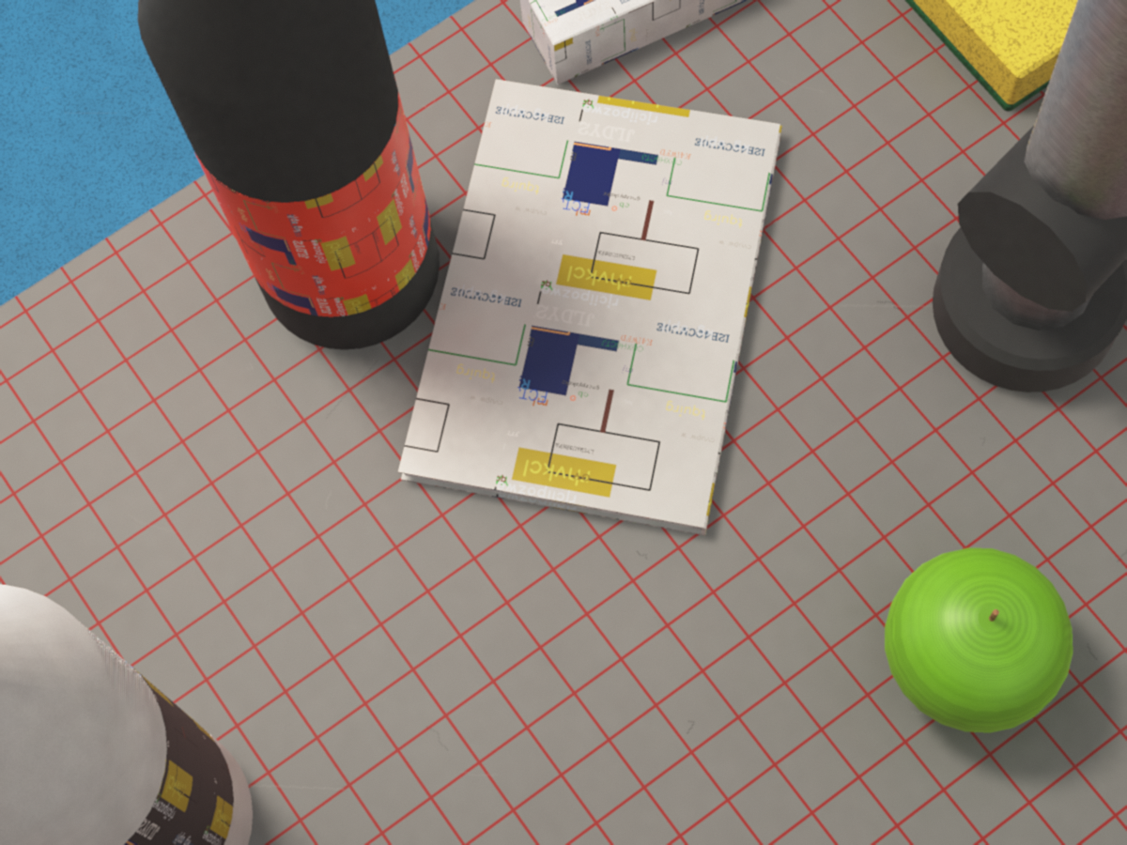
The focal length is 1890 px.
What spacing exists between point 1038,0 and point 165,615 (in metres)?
0.508

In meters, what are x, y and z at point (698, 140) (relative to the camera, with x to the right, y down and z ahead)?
(0.066, -0.138, 0.924)

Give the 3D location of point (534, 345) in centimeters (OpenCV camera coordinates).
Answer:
(-1.4, -3.6, 89.0)

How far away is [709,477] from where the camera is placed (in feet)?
2.833

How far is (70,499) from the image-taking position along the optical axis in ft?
2.911

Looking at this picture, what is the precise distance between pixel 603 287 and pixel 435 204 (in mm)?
99

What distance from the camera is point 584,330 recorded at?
0.892 metres

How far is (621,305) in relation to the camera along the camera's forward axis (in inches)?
35.25

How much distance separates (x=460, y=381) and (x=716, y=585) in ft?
0.500

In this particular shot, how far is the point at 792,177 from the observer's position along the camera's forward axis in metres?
0.928

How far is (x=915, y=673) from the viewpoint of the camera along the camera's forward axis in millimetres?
786

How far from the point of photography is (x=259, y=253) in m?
0.821

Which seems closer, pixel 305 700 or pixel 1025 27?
pixel 305 700

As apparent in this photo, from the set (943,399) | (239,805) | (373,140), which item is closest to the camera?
(373,140)

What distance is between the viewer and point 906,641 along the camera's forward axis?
78.8 cm

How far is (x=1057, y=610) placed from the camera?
2.576 ft

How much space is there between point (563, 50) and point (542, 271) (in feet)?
0.369

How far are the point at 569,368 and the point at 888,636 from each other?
19.7cm

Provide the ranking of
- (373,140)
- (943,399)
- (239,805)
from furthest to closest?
(943,399) → (239,805) → (373,140)

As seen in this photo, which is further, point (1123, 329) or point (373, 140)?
point (1123, 329)

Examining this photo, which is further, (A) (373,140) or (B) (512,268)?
(B) (512,268)

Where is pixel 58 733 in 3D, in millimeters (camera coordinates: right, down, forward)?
(-159, 98, 594)

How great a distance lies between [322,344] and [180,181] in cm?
82.3
